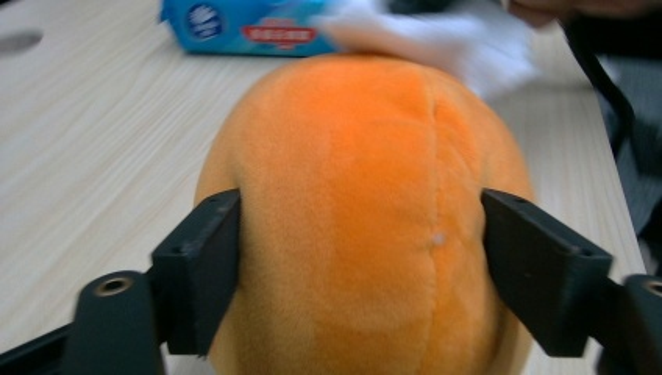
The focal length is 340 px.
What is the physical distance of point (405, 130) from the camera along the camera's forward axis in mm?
85

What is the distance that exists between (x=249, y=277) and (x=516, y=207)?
66mm

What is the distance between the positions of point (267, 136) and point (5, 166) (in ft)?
0.781

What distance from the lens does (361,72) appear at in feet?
0.313

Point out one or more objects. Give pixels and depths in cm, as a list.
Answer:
- wipe (469, 39): 12.0 cm
- ball (359, 194): 7.7 cm

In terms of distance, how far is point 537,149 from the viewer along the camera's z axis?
0.737 ft

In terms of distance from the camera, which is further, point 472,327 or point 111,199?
point 111,199

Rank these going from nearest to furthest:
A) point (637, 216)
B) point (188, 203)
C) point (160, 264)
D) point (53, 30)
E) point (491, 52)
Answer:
point (160, 264), point (491, 52), point (188, 203), point (53, 30), point (637, 216)

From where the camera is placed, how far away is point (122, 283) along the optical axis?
2.39 inches

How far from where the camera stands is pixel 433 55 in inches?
4.64

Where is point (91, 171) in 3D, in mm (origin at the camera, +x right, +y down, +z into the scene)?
(-156, -11, 218)

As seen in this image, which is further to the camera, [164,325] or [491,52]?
[491,52]

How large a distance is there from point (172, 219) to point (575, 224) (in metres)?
0.227

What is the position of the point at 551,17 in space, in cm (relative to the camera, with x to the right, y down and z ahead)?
(12.0, -9.2, 18.3)

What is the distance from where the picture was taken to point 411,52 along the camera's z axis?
0.378 ft

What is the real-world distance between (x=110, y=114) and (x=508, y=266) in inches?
11.07

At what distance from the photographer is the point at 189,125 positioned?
24.4 centimetres

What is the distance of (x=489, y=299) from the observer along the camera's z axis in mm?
80
